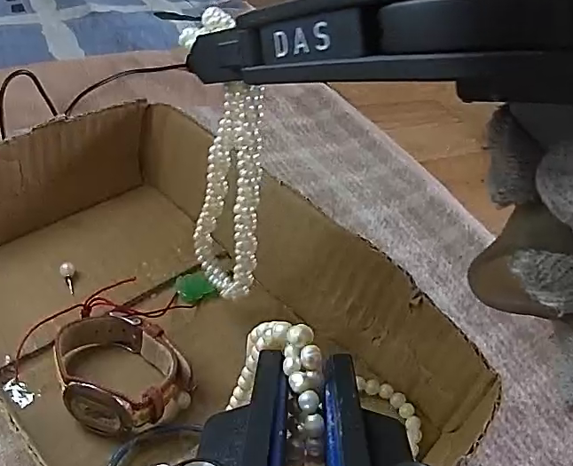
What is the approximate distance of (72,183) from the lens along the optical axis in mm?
307

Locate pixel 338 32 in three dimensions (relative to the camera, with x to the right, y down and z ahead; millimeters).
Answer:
(9, -36, 93)

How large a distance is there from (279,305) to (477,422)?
13.2 cm

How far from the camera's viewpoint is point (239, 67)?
114mm

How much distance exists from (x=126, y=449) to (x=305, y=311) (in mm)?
125

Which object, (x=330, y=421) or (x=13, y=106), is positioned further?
(x=13, y=106)

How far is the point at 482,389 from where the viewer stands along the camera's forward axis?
0.226m

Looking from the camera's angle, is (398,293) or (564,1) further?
(398,293)

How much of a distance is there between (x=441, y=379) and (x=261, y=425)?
0.177 m

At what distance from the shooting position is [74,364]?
24.3 cm

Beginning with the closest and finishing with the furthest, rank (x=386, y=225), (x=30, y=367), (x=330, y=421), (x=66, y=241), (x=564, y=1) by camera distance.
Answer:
1. (x=564, y=1)
2. (x=330, y=421)
3. (x=30, y=367)
4. (x=66, y=241)
5. (x=386, y=225)

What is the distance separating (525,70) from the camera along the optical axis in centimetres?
7.8

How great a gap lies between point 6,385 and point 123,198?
0.148 metres

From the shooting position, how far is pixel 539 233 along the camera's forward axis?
0.111 m

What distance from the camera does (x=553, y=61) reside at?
75mm

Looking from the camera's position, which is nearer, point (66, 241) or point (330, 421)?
point (330, 421)

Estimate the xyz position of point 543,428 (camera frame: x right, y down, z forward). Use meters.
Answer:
(0.147, 0.113, 0.276)

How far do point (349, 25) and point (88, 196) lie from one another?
0.264m

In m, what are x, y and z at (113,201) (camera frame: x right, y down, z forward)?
(-0.108, -0.019, 0.330)

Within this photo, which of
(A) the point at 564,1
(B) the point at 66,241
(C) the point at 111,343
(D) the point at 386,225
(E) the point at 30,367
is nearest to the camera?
(A) the point at 564,1

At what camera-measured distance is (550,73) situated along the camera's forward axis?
0.076m

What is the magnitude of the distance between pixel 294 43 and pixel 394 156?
35.5 cm

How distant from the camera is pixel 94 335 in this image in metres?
0.249
